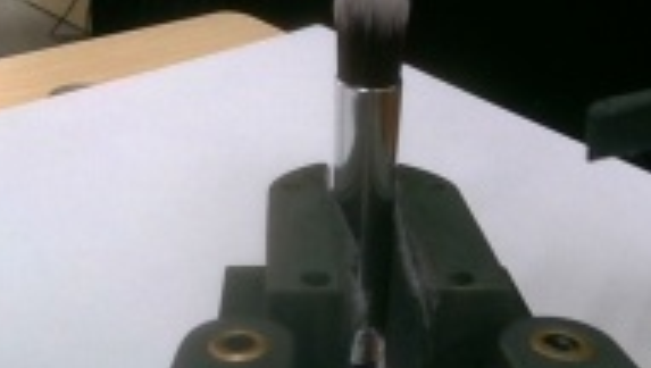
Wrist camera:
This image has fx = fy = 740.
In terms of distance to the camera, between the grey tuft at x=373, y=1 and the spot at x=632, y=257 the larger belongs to the spot at x=632, y=257.
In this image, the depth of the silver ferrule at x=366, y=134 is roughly 0.089 m.
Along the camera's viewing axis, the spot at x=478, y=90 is 1.187 m out.
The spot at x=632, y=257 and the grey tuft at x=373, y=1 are 0.413 m apart.
